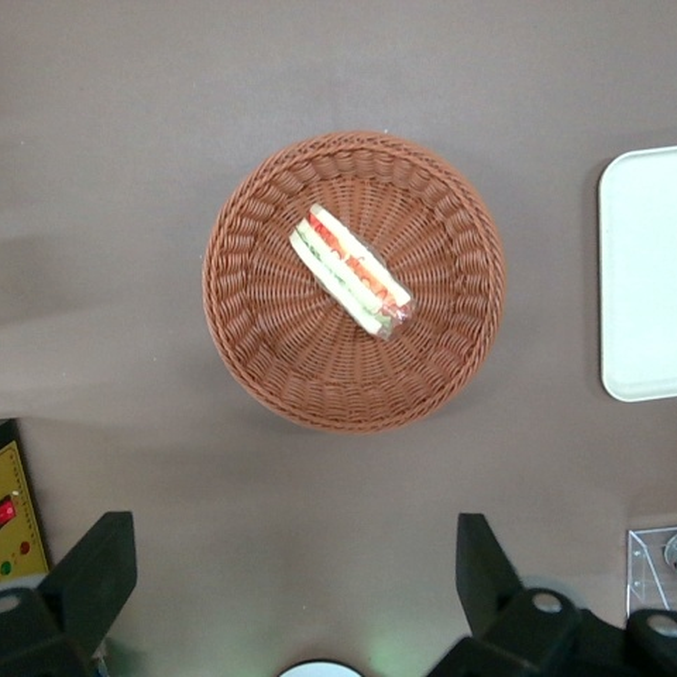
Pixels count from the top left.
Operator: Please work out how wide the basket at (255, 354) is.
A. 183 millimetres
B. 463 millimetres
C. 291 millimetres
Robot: C
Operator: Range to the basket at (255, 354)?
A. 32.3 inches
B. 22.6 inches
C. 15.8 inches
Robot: B
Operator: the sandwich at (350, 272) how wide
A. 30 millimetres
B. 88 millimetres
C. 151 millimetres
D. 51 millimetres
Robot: D
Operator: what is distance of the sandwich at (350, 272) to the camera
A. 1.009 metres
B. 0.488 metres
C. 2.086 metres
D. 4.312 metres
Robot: B
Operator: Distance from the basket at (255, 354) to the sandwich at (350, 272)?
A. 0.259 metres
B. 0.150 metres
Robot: B
